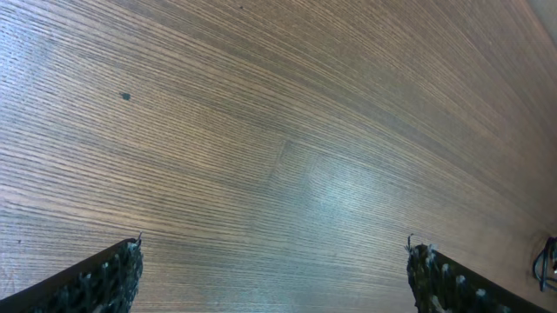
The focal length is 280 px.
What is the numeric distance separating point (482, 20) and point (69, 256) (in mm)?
458

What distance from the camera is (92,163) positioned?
17.6 cm

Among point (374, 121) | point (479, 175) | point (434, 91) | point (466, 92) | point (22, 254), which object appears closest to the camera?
point (22, 254)

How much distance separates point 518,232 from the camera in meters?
0.475

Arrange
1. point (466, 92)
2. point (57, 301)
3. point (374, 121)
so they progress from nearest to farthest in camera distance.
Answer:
point (57, 301)
point (374, 121)
point (466, 92)

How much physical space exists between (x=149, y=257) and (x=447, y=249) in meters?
0.375

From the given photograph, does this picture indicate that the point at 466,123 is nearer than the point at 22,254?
No

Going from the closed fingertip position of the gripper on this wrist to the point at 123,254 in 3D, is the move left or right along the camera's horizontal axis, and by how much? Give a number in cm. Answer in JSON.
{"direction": "left", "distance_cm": 4.7}

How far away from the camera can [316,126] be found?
248 mm

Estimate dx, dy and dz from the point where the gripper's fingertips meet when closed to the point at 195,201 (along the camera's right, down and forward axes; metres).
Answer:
(-0.062, -0.001, 0.116)

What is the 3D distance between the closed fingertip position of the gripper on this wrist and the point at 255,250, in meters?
0.156

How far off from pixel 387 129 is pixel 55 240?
0.287m

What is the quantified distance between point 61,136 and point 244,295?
185 millimetres

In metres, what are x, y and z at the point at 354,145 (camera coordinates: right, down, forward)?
(0.072, -0.011, 0.272)

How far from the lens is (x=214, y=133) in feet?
0.683

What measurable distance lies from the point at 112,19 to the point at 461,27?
34.1 centimetres

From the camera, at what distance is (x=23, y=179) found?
16.2 centimetres

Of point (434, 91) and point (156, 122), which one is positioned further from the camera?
point (434, 91)

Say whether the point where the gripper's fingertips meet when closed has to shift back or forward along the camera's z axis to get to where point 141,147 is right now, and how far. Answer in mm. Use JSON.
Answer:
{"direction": "forward", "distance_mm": 92}

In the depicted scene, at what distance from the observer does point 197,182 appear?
209mm

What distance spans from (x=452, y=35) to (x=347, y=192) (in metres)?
0.211

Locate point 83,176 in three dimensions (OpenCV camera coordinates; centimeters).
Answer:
(-12.3, 1.2, 17.6)

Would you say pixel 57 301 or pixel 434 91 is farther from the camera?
pixel 434 91

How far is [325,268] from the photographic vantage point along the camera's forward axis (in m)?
0.285

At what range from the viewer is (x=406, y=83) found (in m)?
0.288

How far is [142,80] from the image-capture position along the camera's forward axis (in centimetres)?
18.0

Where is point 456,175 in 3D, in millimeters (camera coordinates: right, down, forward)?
(227, 23, 359)
